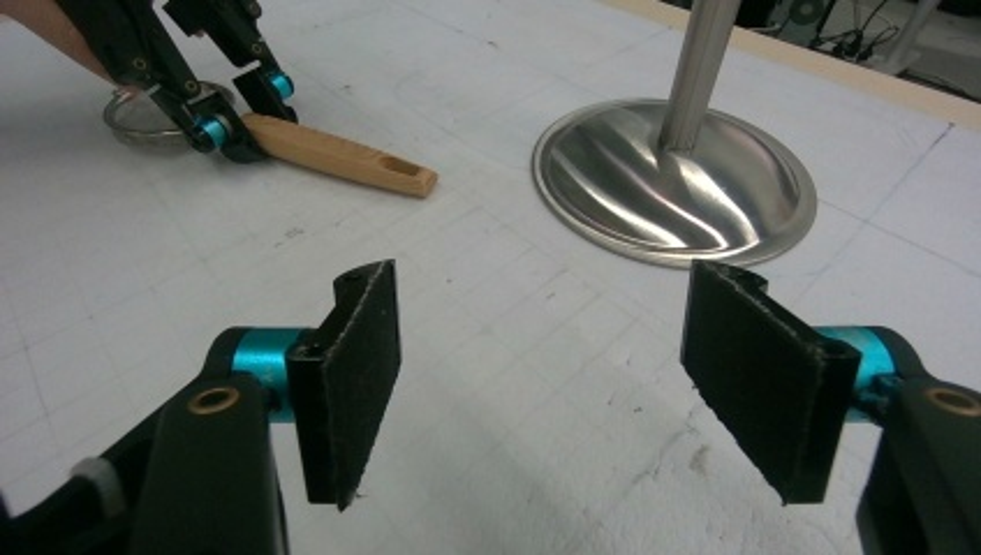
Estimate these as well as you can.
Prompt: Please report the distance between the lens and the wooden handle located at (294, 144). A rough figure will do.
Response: 27 centimetres

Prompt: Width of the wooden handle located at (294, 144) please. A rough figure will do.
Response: 2 centimetres

